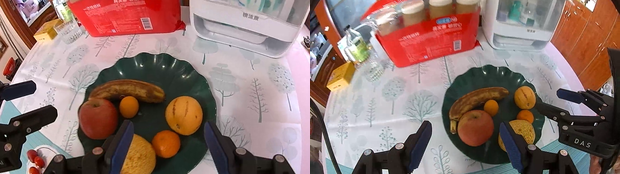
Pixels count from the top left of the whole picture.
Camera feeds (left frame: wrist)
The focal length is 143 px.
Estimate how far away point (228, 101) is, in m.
0.235
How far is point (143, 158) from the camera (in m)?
0.143
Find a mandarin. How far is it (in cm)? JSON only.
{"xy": [166, 143], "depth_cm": 17.5}
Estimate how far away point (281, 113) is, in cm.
20.6
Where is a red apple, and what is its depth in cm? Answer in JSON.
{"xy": [98, 120], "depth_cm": 18.0}
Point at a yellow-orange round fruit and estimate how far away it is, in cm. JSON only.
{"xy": [183, 114], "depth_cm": 17.8}
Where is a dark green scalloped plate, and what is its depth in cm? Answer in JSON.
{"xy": [159, 65], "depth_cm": 26.7}
